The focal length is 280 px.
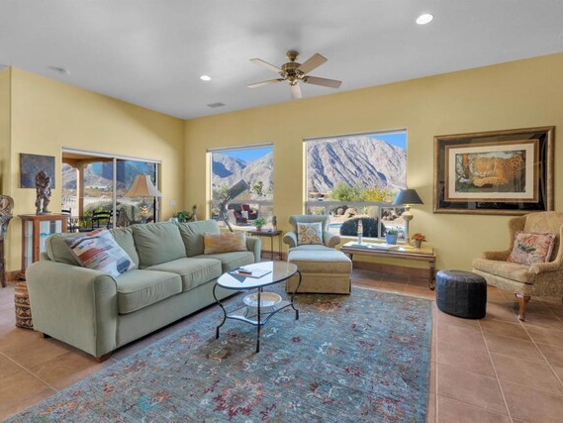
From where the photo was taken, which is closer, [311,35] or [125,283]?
[125,283]

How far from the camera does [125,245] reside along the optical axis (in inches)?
116

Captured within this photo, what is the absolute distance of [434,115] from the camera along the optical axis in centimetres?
422

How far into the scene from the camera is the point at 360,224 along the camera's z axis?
452 centimetres

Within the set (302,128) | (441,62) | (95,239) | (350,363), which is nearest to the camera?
(350,363)

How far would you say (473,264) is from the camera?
11.0ft

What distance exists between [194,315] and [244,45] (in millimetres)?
3123

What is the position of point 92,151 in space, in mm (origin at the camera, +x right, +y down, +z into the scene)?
(-3276, -1046, 4902)

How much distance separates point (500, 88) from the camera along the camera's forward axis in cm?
382

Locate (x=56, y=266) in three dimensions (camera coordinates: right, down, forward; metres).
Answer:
(-1.84, 0.45, 2.32)

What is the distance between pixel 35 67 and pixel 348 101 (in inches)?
185

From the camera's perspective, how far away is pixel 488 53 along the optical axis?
3550mm

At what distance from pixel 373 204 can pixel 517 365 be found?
3.04 meters

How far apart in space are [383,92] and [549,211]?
277 cm

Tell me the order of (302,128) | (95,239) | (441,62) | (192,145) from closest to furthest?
1. (95,239)
2. (441,62)
3. (302,128)
4. (192,145)

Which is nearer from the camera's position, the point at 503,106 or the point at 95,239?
the point at 95,239

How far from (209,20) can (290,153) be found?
9.07 ft

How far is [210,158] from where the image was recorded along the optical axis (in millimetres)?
6477

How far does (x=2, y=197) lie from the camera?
3831 mm

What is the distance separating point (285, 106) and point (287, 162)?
3.53 ft

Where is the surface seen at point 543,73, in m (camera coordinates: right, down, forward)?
(3.37, -1.77, 3.61)

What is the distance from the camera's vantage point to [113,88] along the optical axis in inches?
187

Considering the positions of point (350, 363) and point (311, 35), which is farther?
point (311, 35)
